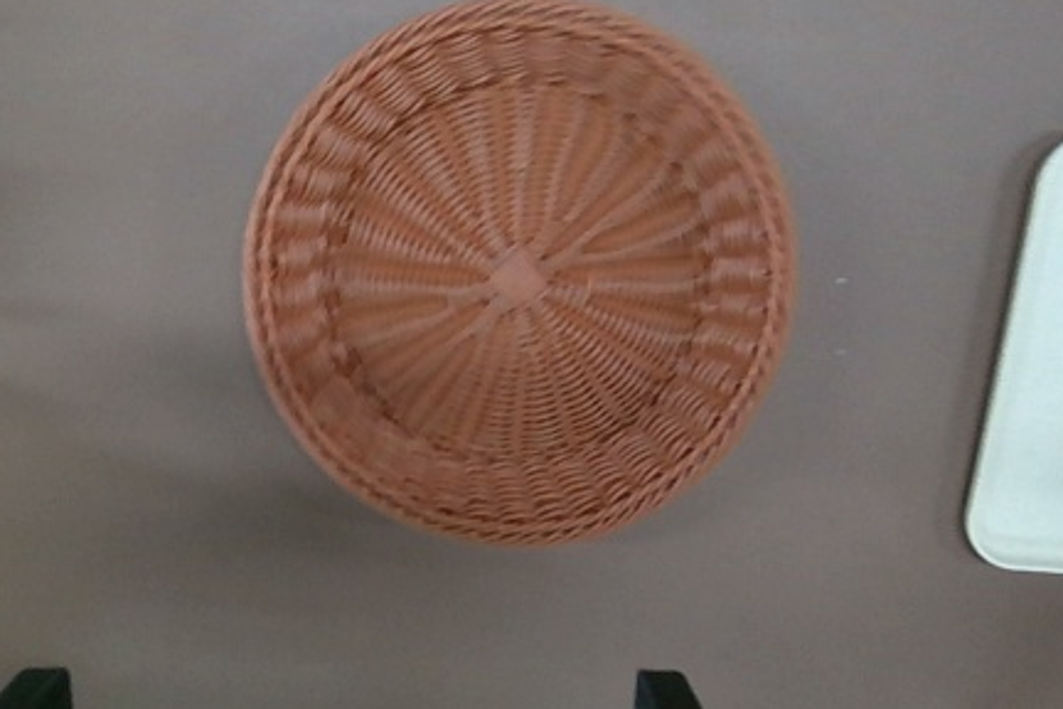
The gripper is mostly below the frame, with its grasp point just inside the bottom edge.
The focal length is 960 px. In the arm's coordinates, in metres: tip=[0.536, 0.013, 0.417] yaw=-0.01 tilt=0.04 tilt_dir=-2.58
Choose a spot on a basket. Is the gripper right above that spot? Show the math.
Basket: at (522, 269)
Going straight down, the gripper lands at: (431, 339)
Error right in the image ≈ 0.053 m
Error up in the image ≈ 0.041 m
Image right, in the arm's axes = (cos(yaw), sin(yaw)) = (cos(-0.01), sin(-0.01)) = (1.000, -0.010)
Image up, in the arm's axes = (-sin(yaw), cos(yaw)) = (0.010, 1.000)
Move = error right × image right + error up × image up = 0.053 × (1.000, -0.010) + 0.041 × (0.010, 1.000) = (0.053, 0.040) m
Goal = tip + move = (0.536, 0.013) + (0.053, 0.040) = (0.589, 0.053) m
Length of the move = √(0.053² + 0.040²) = 0.066 m
Lined up (within 0.02 m)? 0.066 ≥ 0.02, so no
